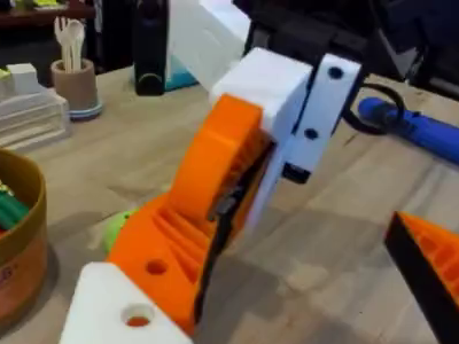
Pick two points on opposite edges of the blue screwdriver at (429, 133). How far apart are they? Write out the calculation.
Real size ~ 4.2 cm
Opposite edges: (424, 147), (436, 120)
Size in pixels = sqrt((436 - 424)**2 + (147 - 120)**2) = 30 px
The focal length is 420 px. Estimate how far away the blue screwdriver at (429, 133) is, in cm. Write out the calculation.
Depth = focal length * real size / size in pixels = 420 * 4.2 / 30 = 58.8 cm
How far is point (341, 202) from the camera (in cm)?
50.4
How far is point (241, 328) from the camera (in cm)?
34.4
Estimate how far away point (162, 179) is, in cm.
50.5
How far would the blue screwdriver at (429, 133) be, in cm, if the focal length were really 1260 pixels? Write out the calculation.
Depth = focal length * real size / size in pixels = 1260 * 4.2 / 30 = 176.4 cm
